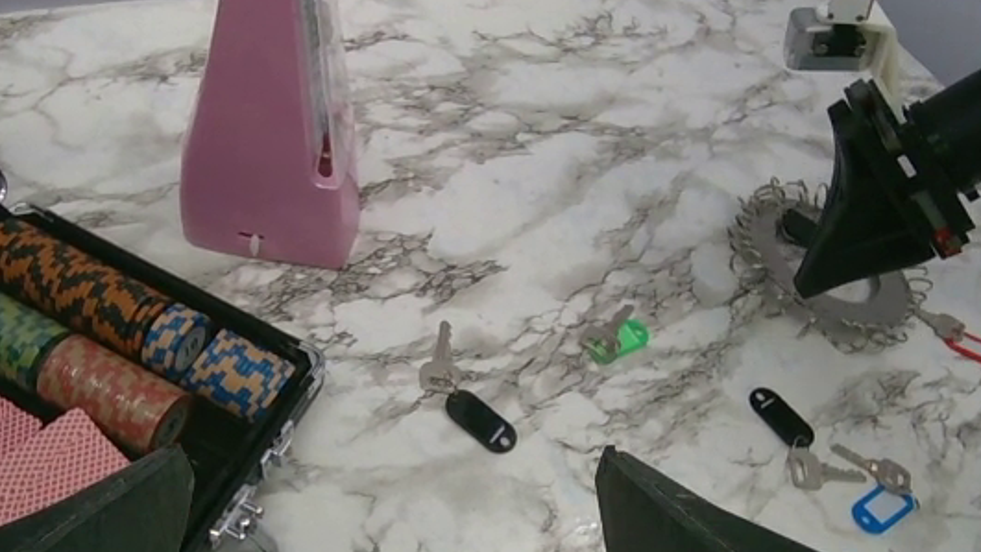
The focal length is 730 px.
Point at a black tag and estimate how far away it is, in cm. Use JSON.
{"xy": [468, 408], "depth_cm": 43.3}
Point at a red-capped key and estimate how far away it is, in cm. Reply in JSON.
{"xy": [978, 351], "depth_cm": 53.5}
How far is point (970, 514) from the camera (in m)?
0.460
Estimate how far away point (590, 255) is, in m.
0.518
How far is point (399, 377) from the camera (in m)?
0.441
